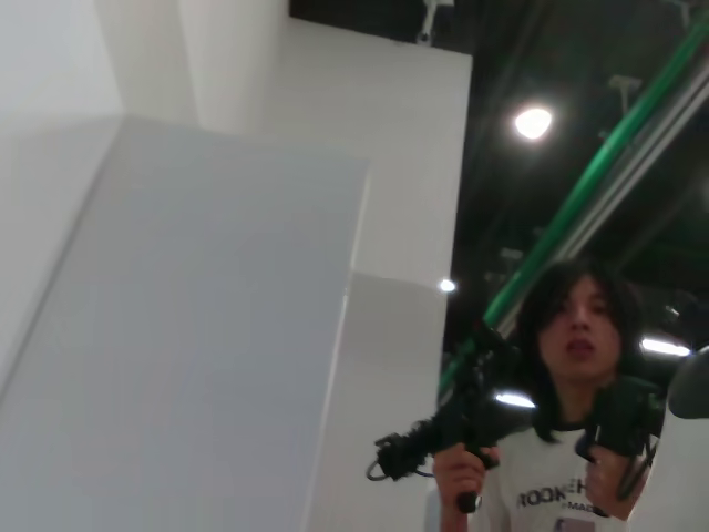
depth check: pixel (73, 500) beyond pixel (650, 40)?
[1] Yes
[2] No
[2] No
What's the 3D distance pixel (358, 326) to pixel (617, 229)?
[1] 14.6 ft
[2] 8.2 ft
[2] 8.2 ft
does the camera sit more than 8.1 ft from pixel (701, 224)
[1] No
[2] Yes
[2] Yes
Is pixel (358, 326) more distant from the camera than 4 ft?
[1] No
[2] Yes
[2] Yes
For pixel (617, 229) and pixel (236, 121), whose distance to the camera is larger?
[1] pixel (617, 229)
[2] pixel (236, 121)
[1] pixel (617, 229)
